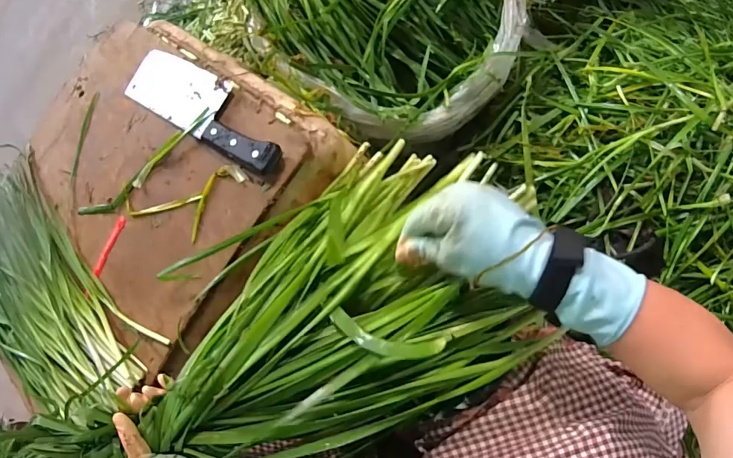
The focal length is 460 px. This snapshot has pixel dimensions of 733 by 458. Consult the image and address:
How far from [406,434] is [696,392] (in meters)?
0.300

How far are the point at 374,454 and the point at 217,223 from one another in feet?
1.007

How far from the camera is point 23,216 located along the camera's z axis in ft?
1.667

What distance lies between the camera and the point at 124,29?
556 millimetres

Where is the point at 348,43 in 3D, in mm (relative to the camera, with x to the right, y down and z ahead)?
(-31, -278, 647)

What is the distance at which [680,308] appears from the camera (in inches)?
10.34

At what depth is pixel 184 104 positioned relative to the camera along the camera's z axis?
0.485 m

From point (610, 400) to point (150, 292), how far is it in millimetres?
488

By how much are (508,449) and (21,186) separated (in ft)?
2.370

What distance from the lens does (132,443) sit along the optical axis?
317 millimetres

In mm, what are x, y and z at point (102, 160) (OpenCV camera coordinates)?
(-342, -89, 514)

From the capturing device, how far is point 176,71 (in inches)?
19.77

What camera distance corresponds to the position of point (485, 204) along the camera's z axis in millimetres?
309

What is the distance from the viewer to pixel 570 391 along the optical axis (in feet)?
1.250

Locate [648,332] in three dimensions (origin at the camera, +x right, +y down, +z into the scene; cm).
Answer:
(19.5, 7.2, 26.8)

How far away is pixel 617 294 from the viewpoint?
0.278 metres
